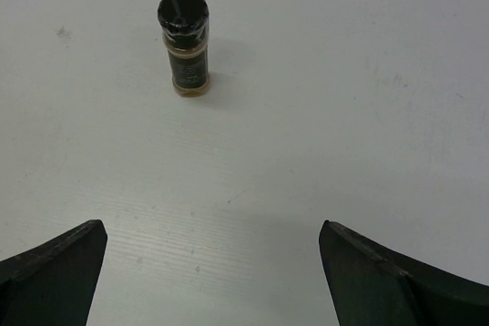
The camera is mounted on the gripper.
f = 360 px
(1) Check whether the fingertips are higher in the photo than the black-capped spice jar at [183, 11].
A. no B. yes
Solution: A
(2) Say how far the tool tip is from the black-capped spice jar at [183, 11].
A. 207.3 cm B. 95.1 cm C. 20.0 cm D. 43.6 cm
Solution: C
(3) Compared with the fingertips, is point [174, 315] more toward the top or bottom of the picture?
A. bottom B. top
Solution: A
